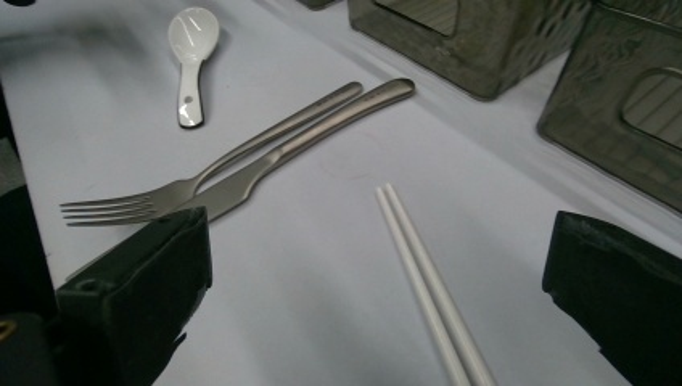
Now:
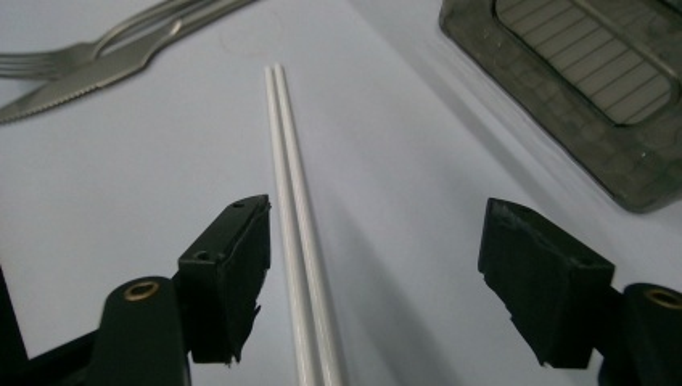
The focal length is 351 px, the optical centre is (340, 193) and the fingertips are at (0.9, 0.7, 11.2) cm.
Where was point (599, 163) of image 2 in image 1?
out of view
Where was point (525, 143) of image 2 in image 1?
out of view
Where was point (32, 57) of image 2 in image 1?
[131, 199]
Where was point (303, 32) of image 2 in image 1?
[403, 151]
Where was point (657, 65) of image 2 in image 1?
out of view
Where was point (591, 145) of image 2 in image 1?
out of view
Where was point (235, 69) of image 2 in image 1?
[344, 193]
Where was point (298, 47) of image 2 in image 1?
[403, 165]
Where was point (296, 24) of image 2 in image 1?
[394, 144]
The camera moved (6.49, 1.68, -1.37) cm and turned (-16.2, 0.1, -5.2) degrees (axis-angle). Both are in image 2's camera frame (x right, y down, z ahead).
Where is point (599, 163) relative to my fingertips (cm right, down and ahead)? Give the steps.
Match in image 1: out of view, so can't triangulate
Estimated depth ~ 15.7 cm
Right of the camera = (x - centre x) * depth / focal length = (599 - 340) * 15.7 / 351 = 11.6 cm
Down from the camera = (y - centre y) * depth / focal length = (163 - 193) * 15.7 / 351 = -1.3 cm
From the fingertips = (right, down, depth) - fingertips = (11.6, -1.3, 15.7) - (0.9, 0.7, 11.2) = (10.7, -2.0, 4.5) cm
Is that point where the fingertips would close? no
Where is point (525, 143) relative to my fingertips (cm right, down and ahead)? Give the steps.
Match in image 1: out of view, so can't triangulate
Estimated depth ~ 17.6 cm
Right of the camera = (x - centre x) * depth / focal length = (525 - 340) * 17.6 / 351 = 9.3 cm
Down from the camera = (y - centre y) * depth / focal length = (143 - 193) * 17.6 / 351 = -2.5 cm
From the fingertips = (right, down, depth) - fingertips = (9.3, -2.5, 17.6) - (0.9, 0.7, 11.2) = (8.4, -3.2, 6.4) cm
Is that point where the fingertips would close? no
